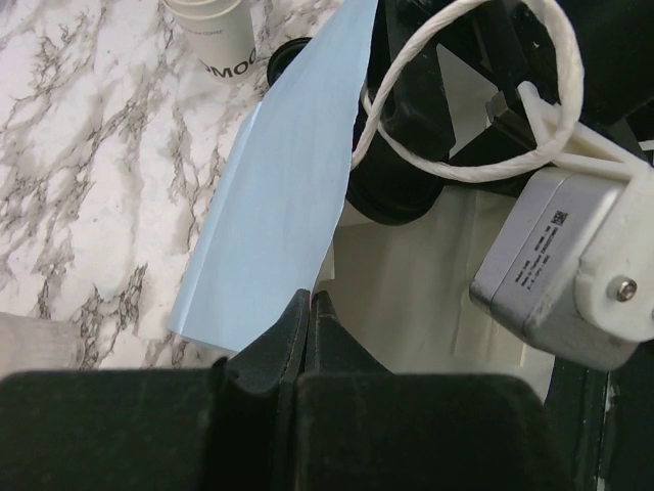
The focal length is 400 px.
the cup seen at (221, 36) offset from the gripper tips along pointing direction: 34 cm
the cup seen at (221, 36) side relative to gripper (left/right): Left
